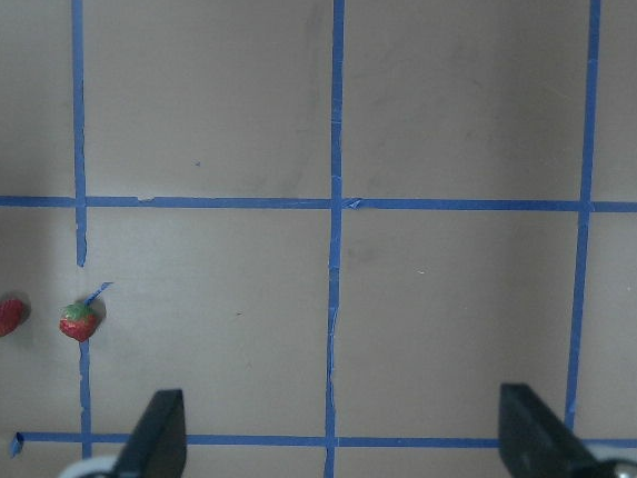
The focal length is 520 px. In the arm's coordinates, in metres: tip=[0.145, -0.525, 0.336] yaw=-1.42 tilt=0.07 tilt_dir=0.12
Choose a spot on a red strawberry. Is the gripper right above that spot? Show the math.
Red strawberry: at (2, 316)
Spot straight below the gripper: (315, 262)
Error right in the image ≈ -0.292 m
Error up in the image ≈ -0.042 m
Image right, in the arm's axes = (cos(yaw), sin(yaw)) = (cos(-1.42), sin(-1.42)) = (0.150, -0.989)
Image up, in the arm's axes = (-sin(yaw), cos(yaw)) = (0.989, 0.150)
Move = error right × image right + error up × image up = -0.292 × (0.150, -0.989) + (-0.042) × (0.989, 0.150) = (-0.085, 0.282) m
Target = tip + move = (0.145, -0.525) + (-0.085, 0.282) = (0.060, -0.243) m
Distance to move = √((-0.085)² + 0.282²) = 0.295 m
Lined up (within 0.02 m)? 0.295 ≥ 0.02, so no
